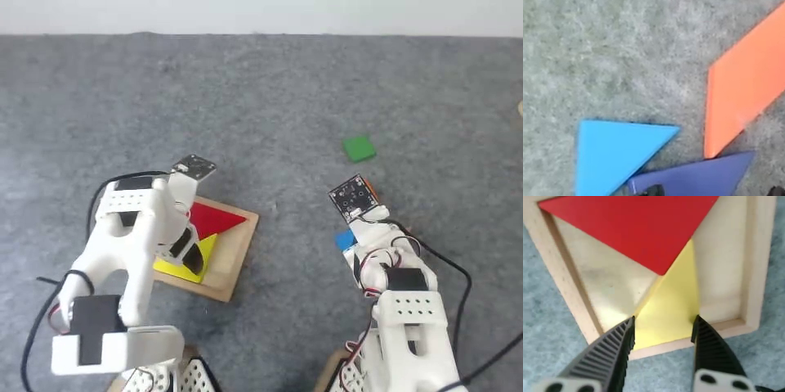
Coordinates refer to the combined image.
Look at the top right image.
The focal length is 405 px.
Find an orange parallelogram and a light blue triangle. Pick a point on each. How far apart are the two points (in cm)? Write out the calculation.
Orange parallelogram: pixel (752, 75), depth ≈ 15.4 cm
Light blue triangle: pixel (606, 165), depth ≈ 13.7 cm
Offset in the image plane ≈ 6.2 cm
Depth offset = 15.4 - 13.7 = 1.7 cm
Straight-line distance = √(offset in the image plane² + depth offset²) = √(6.2² + 1.7²) = 6.4 cm
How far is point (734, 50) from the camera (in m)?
0.153
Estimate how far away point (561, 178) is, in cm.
14.0
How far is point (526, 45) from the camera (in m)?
0.138
